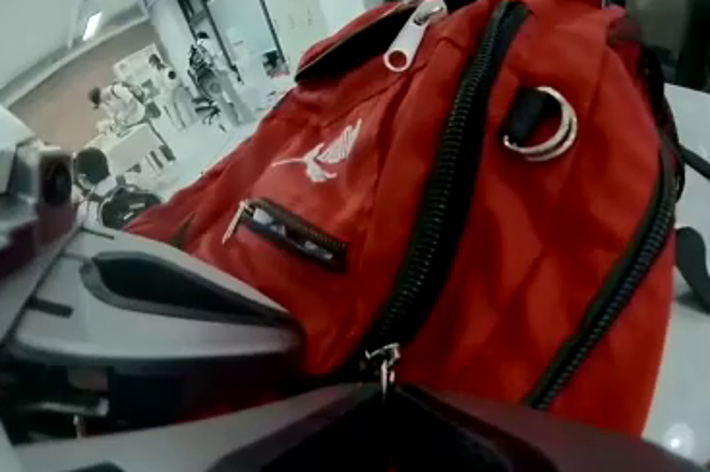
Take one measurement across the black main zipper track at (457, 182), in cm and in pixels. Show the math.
Actual size: about 1.9 cm
Edge pixels: (430, 172), (473, 189)
Size in the image = sqrt((473 - 430)^2 + (189 - 172)^2) = 46 px
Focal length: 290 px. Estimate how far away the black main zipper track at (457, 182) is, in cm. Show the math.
Depth = focal length * actual size / size in the image = 290 * 1.9 / 46 = 12.0 cm
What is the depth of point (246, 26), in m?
3.674
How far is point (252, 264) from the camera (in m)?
0.166
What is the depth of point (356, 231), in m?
0.141
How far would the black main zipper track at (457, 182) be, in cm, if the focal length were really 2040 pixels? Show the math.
Depth = focal length * actual size / size in the image = 2040 * 1.9 / 46 = 84.3 cm
